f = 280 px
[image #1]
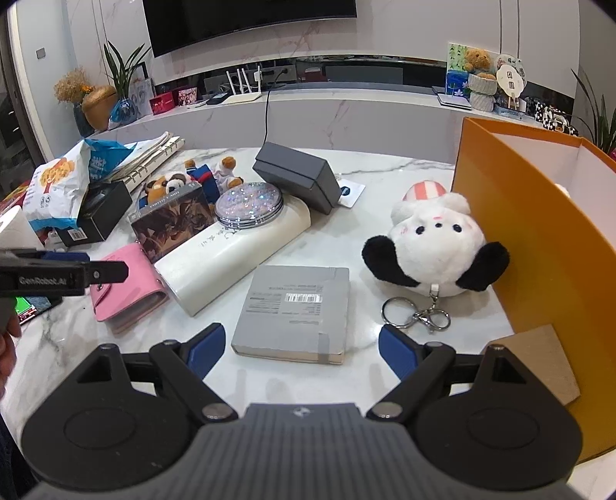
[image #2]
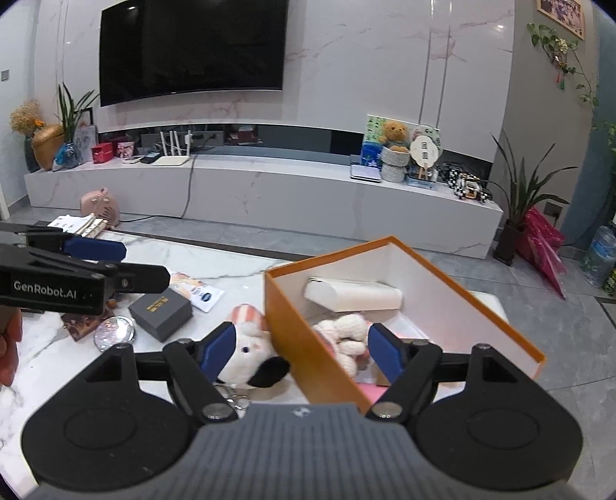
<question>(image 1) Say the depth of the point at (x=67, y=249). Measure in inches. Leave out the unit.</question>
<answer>13.8</answer>
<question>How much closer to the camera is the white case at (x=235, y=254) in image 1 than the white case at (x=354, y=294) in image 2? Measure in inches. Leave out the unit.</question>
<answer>4.5</answer>
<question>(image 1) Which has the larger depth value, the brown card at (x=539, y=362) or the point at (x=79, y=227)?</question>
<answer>point at (x=79, y=227)</answer>
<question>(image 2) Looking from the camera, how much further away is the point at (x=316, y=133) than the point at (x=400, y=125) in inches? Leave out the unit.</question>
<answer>7.5</answer>
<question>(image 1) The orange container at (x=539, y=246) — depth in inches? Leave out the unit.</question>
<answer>6.0</answer>
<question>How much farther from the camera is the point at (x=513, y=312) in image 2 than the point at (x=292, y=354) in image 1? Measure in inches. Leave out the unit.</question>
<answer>32.9</answer>
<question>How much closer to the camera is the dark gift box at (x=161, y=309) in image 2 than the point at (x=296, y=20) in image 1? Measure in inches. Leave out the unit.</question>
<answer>24.7</answer>
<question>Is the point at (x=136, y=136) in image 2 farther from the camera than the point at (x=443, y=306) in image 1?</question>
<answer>Yes</answer>
